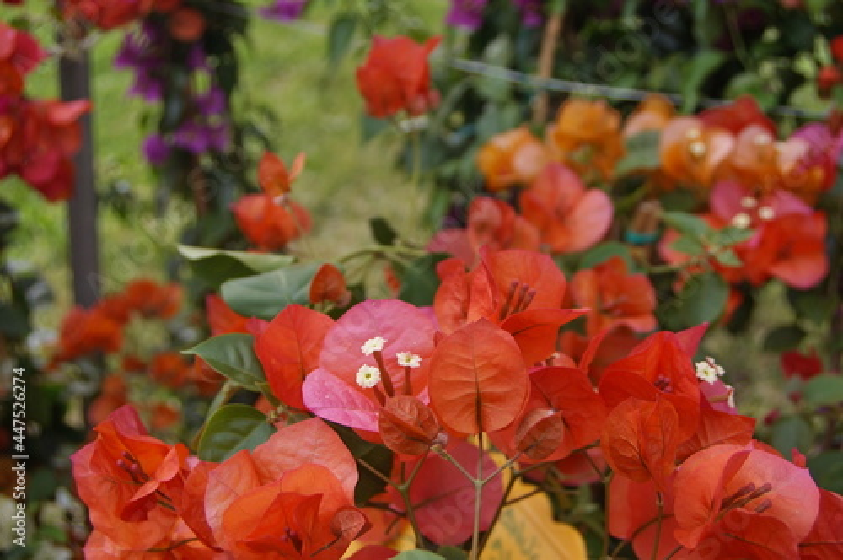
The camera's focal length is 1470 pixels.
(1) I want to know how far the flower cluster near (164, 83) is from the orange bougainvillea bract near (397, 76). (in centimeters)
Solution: 51.4 cm
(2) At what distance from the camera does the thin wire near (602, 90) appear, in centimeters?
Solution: 123.2 cm
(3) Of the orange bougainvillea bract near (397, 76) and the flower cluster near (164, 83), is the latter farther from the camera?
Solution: yes
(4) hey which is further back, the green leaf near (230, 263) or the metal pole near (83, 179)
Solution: the metal pole
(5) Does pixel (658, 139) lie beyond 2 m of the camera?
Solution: no
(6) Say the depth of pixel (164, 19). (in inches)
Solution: 51.6 in
